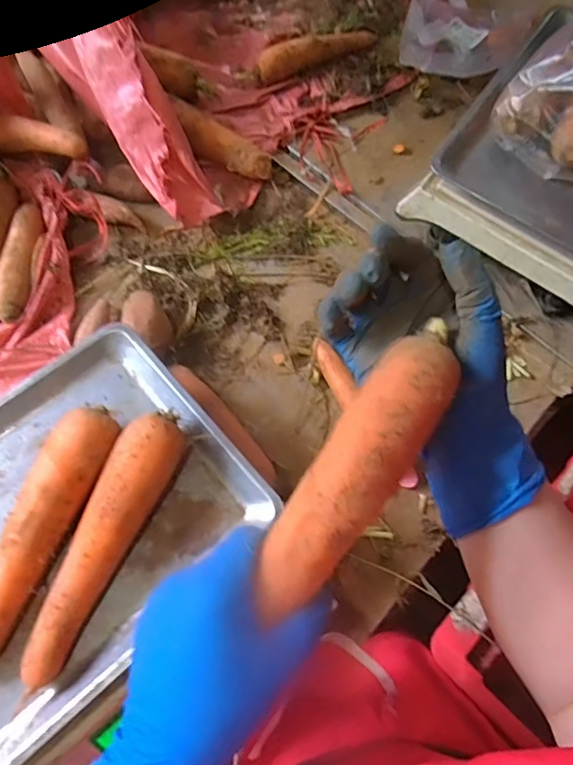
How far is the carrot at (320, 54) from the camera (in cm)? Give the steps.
Endpoints: (258, 78), (374, 34)
Real size ≈ 17.2 cm
Size in the image = √((374 - 258)² + (78 - 34)²) = 124 px
Focal length ≈ 510 px
Depth = focal length × real size / size in the image = 510 × 17.2 / 124 = 70.7 cm
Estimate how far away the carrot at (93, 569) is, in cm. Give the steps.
Endpoints: (167, 417), (29, 691)
Real size ≈ 23.8 cm
Size in the image = √((167 - 29)² + (691 - 417)²) = 307 px
Depth = focal length × real size / size in the image = 510 × 23.8 / 307 = 39.5 cm
